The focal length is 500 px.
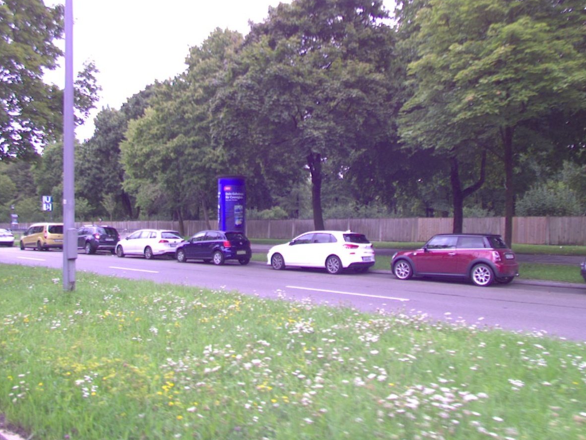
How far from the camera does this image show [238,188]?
82.4 feet

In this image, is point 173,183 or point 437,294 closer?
point 437,294

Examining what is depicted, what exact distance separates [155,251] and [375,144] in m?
11.5

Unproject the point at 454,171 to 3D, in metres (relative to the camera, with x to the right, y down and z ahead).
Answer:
(8.20, -2.43, 25.11)

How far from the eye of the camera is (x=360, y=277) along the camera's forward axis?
53.9 ft

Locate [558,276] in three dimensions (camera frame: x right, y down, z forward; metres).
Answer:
(7.83, 1.63, 14.50)

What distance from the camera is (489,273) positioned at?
516 inches

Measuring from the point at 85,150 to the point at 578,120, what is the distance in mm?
66329

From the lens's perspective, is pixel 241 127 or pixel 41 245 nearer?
pixel 241 127

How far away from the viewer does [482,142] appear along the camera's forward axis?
19.5 m

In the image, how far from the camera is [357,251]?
1650cm

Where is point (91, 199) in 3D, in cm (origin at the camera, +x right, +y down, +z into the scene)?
(-3173, -305, 7826)

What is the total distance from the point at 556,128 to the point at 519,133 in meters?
2.98

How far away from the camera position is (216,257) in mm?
20495

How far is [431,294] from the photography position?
37.5 feet

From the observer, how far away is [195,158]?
2956 cm

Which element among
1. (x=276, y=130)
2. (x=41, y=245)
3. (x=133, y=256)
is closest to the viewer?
(x=276, y=130)

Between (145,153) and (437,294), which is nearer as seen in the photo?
(437,294)

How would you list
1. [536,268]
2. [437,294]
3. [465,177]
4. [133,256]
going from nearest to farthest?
1. [437,294]
2. [536,268]
3. [133,256]
4. [465,177]

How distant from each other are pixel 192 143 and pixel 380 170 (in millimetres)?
12038

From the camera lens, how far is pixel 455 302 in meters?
10.2

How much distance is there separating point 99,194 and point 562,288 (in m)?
68.5

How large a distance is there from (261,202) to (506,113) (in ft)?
149
